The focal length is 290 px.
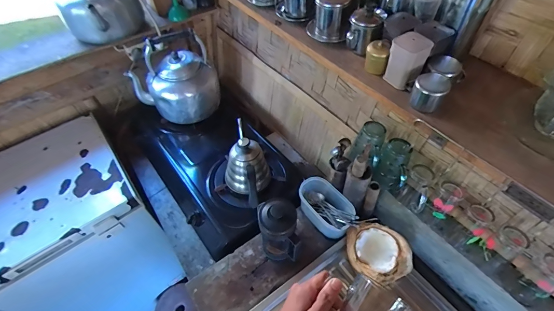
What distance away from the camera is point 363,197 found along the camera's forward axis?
0.770m

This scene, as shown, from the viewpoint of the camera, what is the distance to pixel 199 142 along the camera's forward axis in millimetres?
1172

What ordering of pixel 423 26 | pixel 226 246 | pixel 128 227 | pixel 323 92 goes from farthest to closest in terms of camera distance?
pixel 128 227, pixel 323 92, pixel 226 246, pixel 423 26

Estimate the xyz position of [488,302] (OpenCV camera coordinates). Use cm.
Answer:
(46.3, 32.2, 63.4)

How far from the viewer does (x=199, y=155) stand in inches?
47.66

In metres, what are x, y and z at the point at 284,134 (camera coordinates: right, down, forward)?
(0.030, -0.083, 1.140)

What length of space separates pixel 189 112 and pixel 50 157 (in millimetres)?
589

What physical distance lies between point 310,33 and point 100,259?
1047mm

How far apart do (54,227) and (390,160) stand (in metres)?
0.990

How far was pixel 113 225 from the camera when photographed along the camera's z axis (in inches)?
37.19

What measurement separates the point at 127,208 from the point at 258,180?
1.469 feet

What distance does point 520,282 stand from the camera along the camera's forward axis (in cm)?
56.4

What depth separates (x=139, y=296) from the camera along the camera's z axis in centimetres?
134.4

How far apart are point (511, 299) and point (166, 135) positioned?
3.735 feet

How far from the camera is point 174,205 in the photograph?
1016 millimetres

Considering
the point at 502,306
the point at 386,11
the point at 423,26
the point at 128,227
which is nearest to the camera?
the point at 423,26

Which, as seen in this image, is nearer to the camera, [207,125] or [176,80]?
[176,80]

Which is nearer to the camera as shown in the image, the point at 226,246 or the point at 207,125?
the point at 226,246

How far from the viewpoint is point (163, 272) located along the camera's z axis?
1.355m

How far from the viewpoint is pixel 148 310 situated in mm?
1424

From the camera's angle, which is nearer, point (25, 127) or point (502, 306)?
point (502, 306)

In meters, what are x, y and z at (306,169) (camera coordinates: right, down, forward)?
(0.104, 0.049, 1.025)

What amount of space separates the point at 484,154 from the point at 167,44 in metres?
1.133
